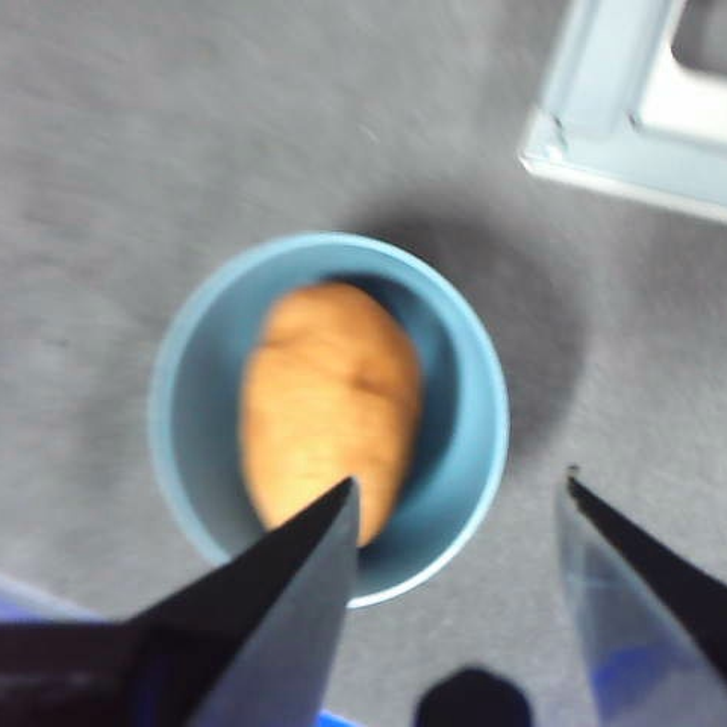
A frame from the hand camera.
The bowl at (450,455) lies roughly 12.2 cm from the fingertips.
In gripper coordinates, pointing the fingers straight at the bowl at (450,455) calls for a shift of 0.5 cm left and 5.3 cm down.
